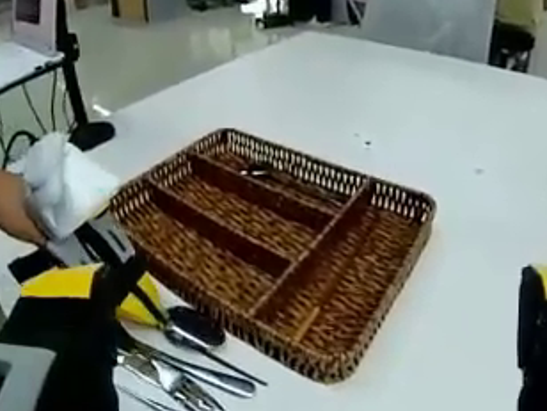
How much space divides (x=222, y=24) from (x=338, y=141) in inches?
174.33

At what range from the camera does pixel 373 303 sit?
1.247ft

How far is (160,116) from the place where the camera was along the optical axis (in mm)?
739

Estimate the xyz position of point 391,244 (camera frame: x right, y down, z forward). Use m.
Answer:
(0.141, 0.052, 0.441)

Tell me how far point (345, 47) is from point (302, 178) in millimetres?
704

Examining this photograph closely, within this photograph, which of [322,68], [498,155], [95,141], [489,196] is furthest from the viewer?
[322,68]

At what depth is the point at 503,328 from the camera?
0.338 m

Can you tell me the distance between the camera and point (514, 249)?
43.2 cm

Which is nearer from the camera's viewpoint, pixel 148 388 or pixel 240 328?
pixel 148 388

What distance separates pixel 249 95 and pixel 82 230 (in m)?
0.564

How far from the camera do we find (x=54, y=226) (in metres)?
0.260

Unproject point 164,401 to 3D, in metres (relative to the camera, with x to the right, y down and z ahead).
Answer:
(-0.098, 0.180, 0.294)

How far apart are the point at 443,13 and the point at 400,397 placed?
1.126 meters

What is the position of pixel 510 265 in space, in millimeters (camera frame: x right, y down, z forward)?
(296, 95, 411)

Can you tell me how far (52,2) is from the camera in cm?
57.0

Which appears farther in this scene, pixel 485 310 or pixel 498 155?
pixel 498 155

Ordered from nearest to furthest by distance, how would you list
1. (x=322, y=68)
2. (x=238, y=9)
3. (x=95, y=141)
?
(x=95, y=141)
(x=322, y=68)
(x=238, y=9)

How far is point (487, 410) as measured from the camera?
0.266 meters

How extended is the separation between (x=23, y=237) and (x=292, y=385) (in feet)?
0.856

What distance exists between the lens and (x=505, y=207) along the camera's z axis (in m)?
0.497

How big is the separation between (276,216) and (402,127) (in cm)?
33.9

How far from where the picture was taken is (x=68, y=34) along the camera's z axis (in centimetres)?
74.8

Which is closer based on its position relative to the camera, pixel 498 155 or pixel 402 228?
pixel 402 228
